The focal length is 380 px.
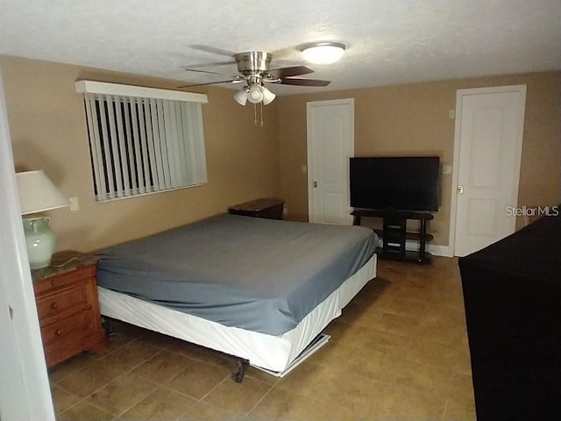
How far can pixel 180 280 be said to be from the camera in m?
2.68

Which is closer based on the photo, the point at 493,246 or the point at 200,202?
the point at 493,246

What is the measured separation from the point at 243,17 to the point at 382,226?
152 inches

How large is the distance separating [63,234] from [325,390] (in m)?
2.46

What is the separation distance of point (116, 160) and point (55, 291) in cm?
139

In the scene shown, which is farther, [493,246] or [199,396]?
[199,396]

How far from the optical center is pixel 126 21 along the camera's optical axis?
2.10 metres

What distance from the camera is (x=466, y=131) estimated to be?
4.67 metres

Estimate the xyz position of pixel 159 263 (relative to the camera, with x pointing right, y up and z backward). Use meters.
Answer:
(-0.94, -0.41, -2.94)

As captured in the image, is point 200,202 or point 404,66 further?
point 200,202

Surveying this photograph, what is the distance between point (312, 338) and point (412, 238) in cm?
283

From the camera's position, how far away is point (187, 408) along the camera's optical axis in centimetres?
231

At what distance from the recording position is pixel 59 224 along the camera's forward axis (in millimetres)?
3156

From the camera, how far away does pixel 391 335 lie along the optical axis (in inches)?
121

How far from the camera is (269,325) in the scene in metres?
2.29

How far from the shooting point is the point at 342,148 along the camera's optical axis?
550cm

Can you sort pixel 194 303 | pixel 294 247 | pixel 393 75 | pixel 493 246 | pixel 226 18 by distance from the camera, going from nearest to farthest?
pixel 493 246
pixel 226 18
pixel 194 303
pixel 294 247
pixel 393 75

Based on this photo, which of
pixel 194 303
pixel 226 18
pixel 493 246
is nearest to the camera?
pixel 493 246

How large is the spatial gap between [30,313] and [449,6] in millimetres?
2269

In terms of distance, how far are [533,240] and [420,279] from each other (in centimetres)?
358

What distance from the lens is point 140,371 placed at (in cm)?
271

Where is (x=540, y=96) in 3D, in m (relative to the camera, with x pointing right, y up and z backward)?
(2.92, 1.27, -4.24)

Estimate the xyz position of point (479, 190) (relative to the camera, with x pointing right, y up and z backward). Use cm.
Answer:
(249, 25, -473)
